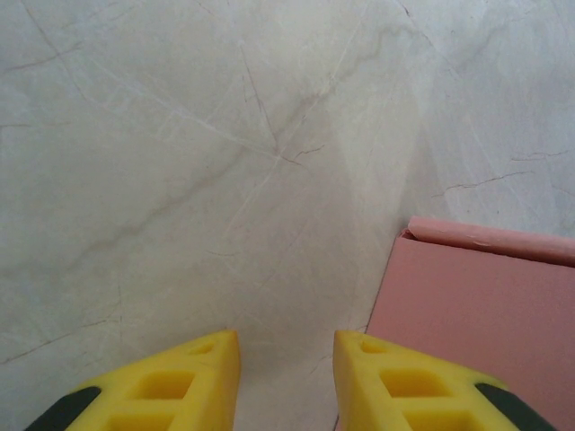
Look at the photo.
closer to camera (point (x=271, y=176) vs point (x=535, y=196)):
point (x=271, y=176)
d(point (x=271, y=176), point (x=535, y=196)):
0.143 metres
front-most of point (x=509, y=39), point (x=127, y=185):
point (x=127, y=185)
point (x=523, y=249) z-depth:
0.088 metres
